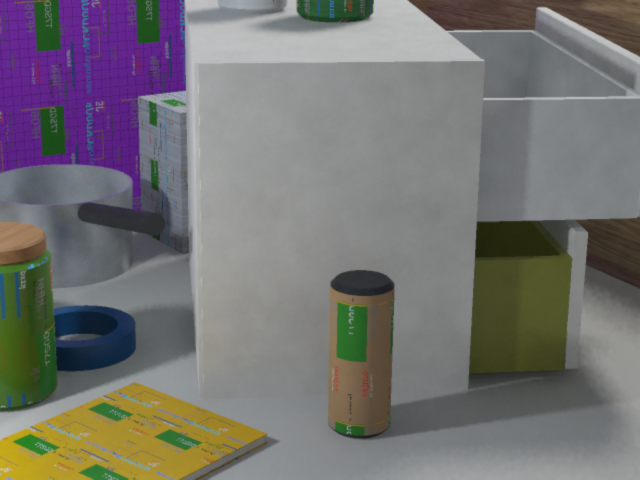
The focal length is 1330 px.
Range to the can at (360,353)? 1.09 m.
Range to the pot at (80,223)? 1.44 m.
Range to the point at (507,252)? 1.40 m.
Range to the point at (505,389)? 1.22 m.
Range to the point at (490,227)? 1.47 m.
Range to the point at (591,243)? 1.60 m.
